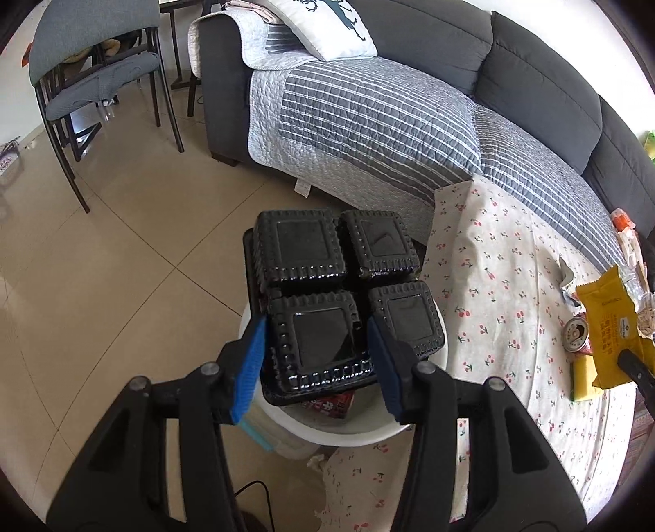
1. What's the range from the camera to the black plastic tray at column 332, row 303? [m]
0.124 meters.
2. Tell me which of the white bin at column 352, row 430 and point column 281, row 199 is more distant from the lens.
Point column 281, row 199.
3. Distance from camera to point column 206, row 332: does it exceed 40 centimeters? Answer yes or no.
Yes.
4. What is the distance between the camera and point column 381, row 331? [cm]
9.8 centimeters.
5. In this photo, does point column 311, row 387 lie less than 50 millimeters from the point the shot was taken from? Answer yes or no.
No.
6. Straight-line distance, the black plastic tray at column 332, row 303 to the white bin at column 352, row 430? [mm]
122 millimeters.
